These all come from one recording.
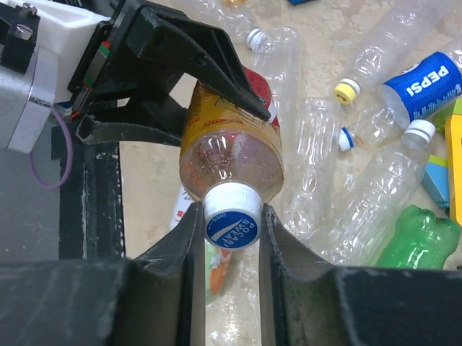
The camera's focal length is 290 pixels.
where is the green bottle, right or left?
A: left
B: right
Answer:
B
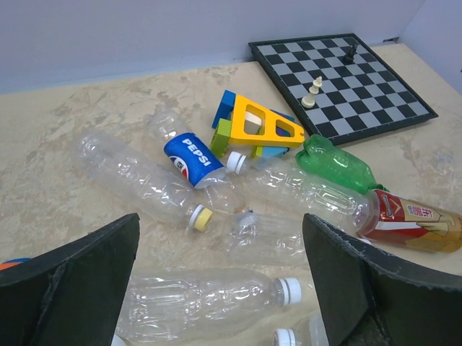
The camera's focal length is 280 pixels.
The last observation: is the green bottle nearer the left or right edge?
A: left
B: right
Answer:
B
